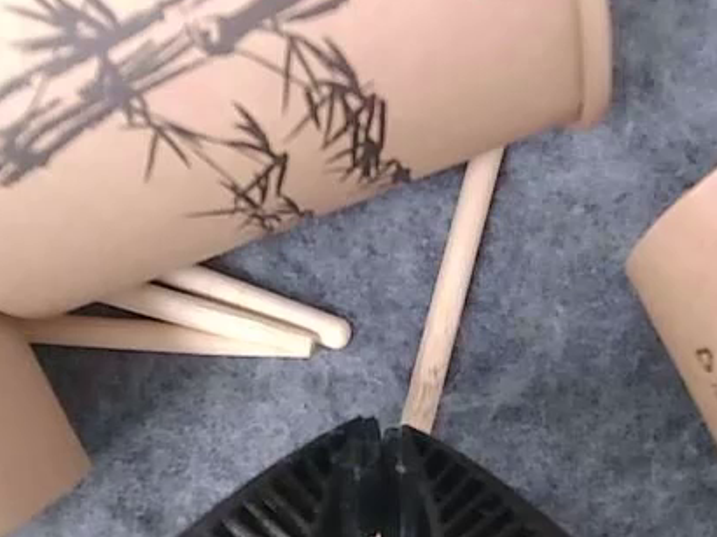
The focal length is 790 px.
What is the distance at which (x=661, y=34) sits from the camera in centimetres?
14.2

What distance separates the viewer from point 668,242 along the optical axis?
98 millimetres

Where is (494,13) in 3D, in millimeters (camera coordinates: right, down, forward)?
(16, -30, 94)

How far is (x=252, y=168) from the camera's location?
0.352 feet

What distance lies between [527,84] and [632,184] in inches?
1.83

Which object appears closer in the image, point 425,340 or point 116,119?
point 116,119

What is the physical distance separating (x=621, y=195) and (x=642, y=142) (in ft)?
0.034

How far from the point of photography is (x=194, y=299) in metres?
0.147

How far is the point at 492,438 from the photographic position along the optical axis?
0.135 m

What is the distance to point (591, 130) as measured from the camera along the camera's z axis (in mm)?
142

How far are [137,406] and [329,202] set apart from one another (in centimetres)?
5.9

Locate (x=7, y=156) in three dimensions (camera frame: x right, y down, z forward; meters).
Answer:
(-0.043, -0.014, 0.104)

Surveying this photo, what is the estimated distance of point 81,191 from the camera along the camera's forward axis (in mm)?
108

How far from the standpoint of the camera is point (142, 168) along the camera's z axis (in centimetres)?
10.6

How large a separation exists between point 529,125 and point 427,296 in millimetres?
42

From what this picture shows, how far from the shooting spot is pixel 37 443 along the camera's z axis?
0.397 ft

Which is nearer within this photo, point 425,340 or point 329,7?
point 329,7

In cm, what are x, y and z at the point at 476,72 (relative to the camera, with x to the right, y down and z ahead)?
(1.5, -2.5, 10.0)

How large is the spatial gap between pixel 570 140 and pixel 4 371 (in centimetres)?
10.0

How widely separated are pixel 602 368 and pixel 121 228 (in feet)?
0.265
